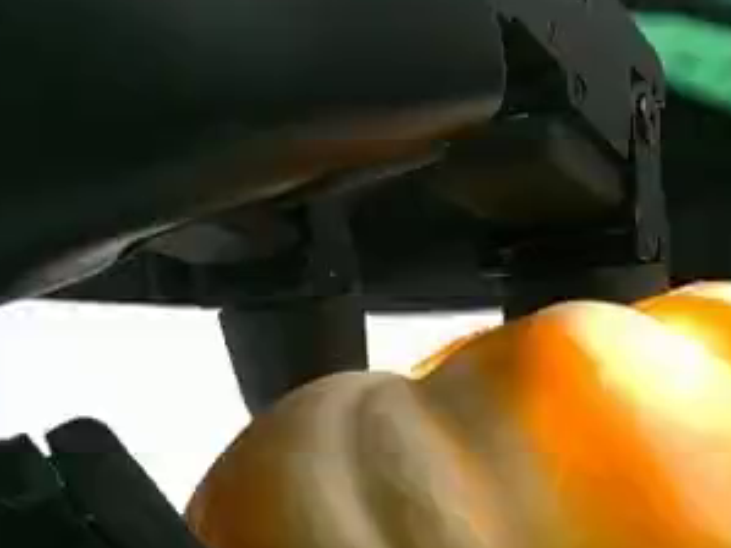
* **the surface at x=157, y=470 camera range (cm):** 33.9
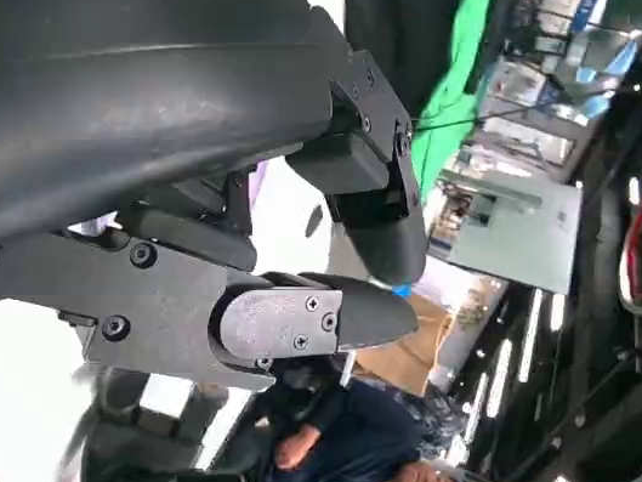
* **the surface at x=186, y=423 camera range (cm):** 36.8
